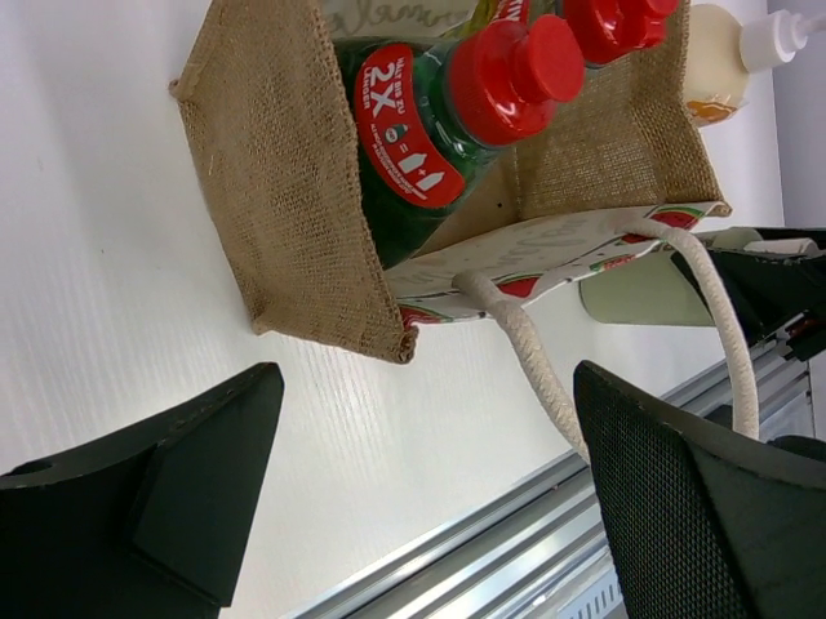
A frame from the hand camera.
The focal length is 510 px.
Query: So is the red cap at pixel (511, 71) left of the fingers, or right of them? Answer in JSON.
Result: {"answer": "right"}
Query: Along the approach vector, what's the offset from the TCP to the cream loop handle at pixel (520, 329)? Give it in inches. Answer in JSON.
Result: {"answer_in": 1.0}
Query: Does reaching the canvas bag at pixel (260, 93) mean moving the hand left or right? Answer in JSON.
Result: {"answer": "left"}
Query: Looking at the gripper, is the cream loop handle at pixel (520, 329) off to its left or its right? Answer in JSON.
Result: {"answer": "right"}
Query: tcp to the red cap at pixel (511, 71) along the approach axis, how far
Give it in inches. Answer in JSON.
Result: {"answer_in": 1.6}
Query: What's the approach distance from the fingertips to the canvas bag at pixel (260, 93)? Give it in inches. Answer in JSON.
Result: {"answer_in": 3.9}
